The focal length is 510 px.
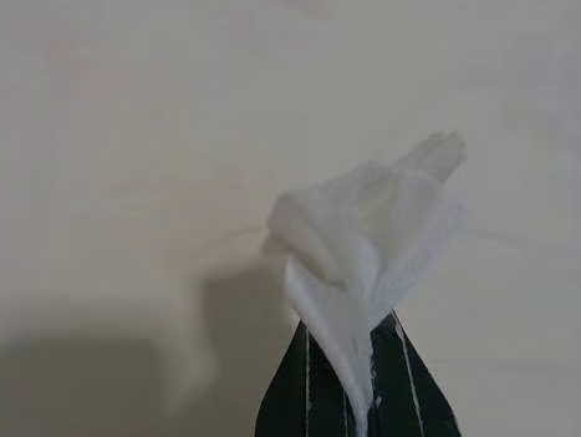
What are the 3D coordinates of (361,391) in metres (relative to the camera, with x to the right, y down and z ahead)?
(0.010, 0.025, 0.071)

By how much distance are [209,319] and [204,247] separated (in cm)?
2.7

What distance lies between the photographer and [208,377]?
148 mm

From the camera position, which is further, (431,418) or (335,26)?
(335,26)

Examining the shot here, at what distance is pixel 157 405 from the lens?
0.139 metres

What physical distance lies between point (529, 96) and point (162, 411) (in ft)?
0.860

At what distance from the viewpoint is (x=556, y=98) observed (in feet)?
0.973

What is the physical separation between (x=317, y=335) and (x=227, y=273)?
0.097 metres

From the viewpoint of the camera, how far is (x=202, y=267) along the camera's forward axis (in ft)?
0.559

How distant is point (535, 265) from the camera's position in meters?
0.203

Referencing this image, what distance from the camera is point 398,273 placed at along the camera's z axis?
89mm

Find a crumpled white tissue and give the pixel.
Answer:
(366, 227)

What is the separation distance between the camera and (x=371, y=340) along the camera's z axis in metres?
0.078

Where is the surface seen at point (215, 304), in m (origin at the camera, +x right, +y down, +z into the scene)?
(-0.024, 0.028, 0.163)

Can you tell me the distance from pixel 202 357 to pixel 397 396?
3.65 inches

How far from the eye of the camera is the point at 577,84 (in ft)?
1.027
